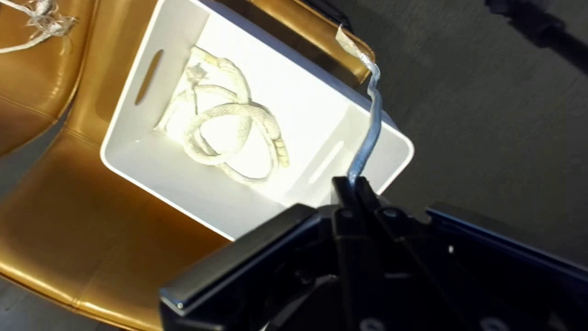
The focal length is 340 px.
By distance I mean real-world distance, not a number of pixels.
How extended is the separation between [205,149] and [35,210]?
0.28 meters

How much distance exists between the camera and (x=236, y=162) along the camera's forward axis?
0.66m

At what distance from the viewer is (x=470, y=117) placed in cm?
135.1

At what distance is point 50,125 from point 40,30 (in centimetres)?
16.2

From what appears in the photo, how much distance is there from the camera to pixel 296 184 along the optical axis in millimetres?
664

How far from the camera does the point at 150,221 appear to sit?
2.062ft

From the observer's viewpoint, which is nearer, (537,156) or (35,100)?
(35,100)

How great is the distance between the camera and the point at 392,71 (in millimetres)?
1290

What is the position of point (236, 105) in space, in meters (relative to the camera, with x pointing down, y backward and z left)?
(-0.107, -0.607, 0.103)

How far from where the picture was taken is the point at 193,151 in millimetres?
642

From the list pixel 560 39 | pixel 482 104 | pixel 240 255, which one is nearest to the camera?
pixel 240 255

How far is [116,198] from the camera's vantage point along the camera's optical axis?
62.0cm

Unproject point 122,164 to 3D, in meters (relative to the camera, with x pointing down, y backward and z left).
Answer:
(-0.002, -0.543, 0.275)

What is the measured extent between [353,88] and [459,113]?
3.105 ft

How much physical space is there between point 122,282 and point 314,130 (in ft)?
1.32

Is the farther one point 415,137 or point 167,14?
point 415,137

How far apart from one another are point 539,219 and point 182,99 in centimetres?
164.9

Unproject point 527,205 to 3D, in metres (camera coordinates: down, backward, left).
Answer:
(0.180, -1.506, -1.044)

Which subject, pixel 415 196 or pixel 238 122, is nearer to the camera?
pixel 238 122

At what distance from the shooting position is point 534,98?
1306 millimetres

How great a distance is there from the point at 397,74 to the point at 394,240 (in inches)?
51.06

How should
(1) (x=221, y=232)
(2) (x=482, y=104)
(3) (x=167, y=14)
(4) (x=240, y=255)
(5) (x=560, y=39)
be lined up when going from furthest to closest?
(2) (x=482, y=104) > (1) (x=221, y=232) > (3) (x=167, y=14) > (5) (x=560, y=39) > (4) (x=240, y=255)

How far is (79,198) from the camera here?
22.83 inches
